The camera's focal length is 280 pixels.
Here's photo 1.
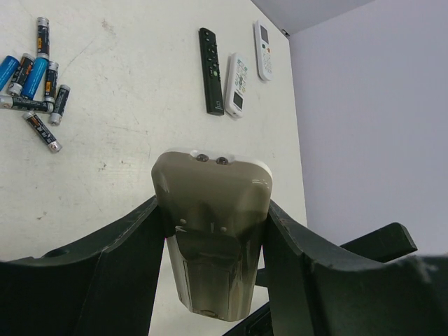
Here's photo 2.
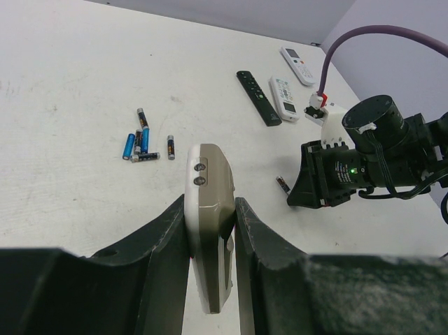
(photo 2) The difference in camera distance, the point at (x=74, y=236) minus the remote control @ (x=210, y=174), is 8 in.
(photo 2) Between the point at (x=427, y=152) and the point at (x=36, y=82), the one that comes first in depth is the point at (x=427, y=152).
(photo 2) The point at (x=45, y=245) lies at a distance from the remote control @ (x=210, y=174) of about 11 in.
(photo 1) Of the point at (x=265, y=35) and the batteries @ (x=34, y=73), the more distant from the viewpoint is the point at (x=265, y=35).
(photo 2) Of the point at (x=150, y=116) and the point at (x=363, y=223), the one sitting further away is the point at (x=363, y=223).
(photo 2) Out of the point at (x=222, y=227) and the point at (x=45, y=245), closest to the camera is the point at (x=222, y=227).
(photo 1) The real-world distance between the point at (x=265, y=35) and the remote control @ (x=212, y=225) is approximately 26 in.
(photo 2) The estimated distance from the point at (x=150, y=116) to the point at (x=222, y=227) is 15 in.
